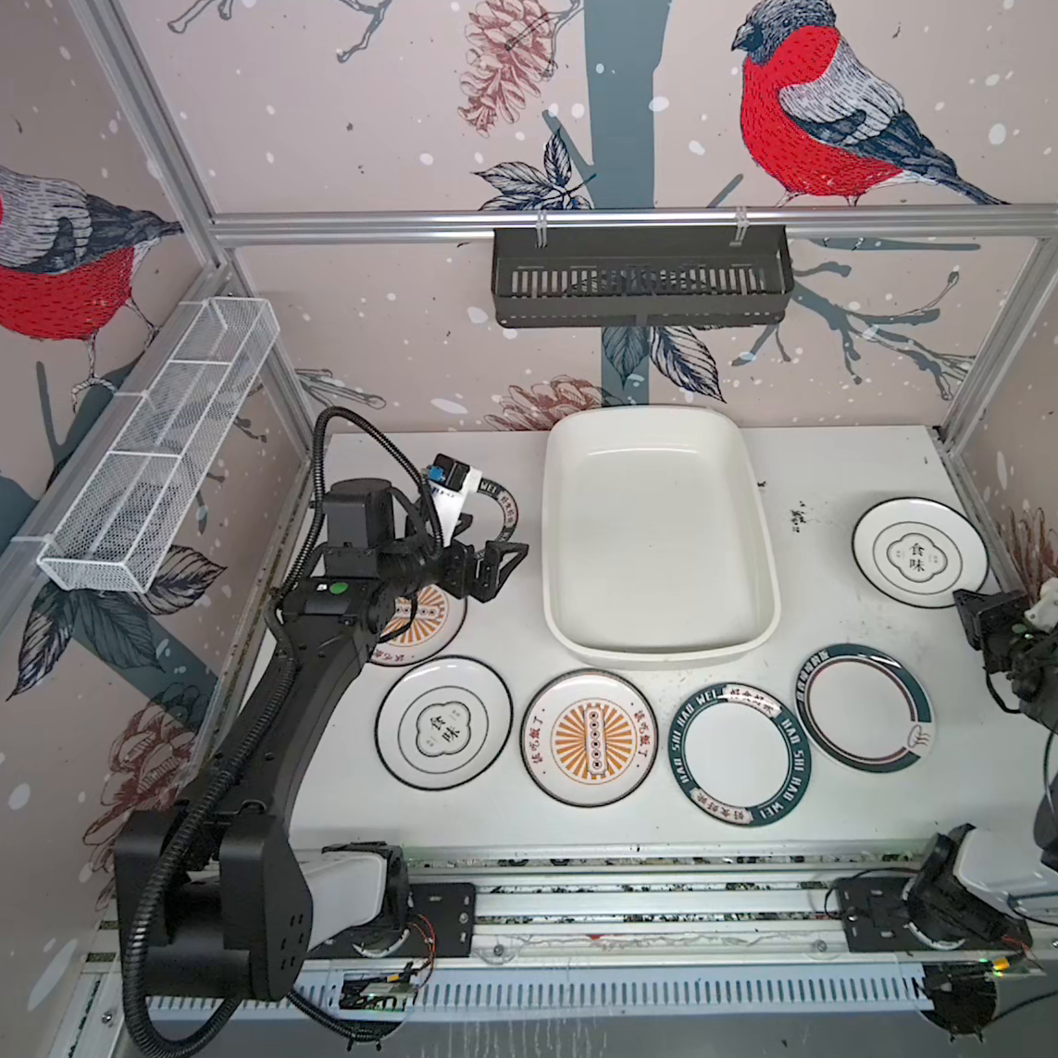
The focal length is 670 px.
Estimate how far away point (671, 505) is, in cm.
111.8
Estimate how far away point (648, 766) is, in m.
0.842
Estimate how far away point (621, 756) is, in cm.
86.2
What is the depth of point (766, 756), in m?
0.867
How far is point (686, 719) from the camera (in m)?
0.885
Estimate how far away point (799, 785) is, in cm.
83.0
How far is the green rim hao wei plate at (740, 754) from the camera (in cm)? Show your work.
Edge pixels: (669, 754), (812, 754)
Actual size ≈ 18.1 cm
Size in pixels = 812 − 669 = 143 px
Depth = focal length × actual size ÷ size in pixels = 670 × 18.1 ÷ 143 = 84.8 cm
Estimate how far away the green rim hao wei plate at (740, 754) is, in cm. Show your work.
Edge pixels: (740, 681), (740, 827)
Actual size ≈ 17.8 cm
Size in pixels = 827 − 681 = 146 px
Depth = focal length × actual size ÷ size in pixels = 670 × 17.8 ÷ 146 = 81.7 cm
